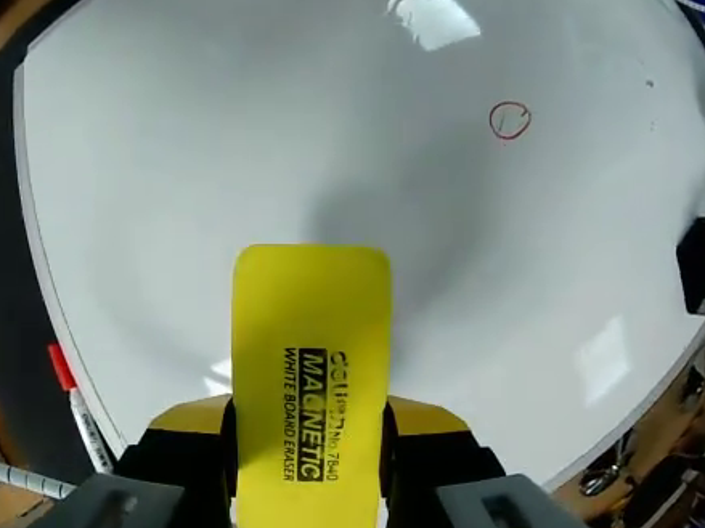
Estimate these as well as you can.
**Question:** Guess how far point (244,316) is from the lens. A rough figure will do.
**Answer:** The camera is 9 cm from point (244,316).

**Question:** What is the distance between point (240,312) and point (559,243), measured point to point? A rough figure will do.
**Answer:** That's roughly 20 cm.

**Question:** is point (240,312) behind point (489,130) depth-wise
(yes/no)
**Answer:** no

